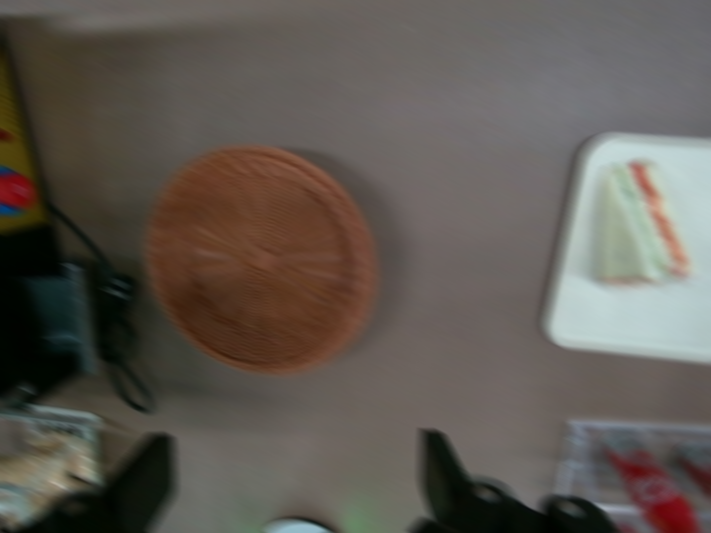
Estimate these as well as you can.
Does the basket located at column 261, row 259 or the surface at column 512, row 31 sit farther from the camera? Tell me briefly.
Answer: The basket located at column 261, row 259 is the more distant one.
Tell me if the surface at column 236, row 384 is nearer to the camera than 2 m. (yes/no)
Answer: yes
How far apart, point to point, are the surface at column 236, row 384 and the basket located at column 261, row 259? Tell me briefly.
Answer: Roughly 0.213 m in a straight line.
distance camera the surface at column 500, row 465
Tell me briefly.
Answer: That's 0.635 m.
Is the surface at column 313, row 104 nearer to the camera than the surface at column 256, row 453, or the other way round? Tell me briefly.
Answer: The surface at column 313, row 104 is in front.
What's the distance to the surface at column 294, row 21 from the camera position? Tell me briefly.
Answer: I'd estimate 0.489 m.
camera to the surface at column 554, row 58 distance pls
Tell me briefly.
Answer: That's 0.469 m.
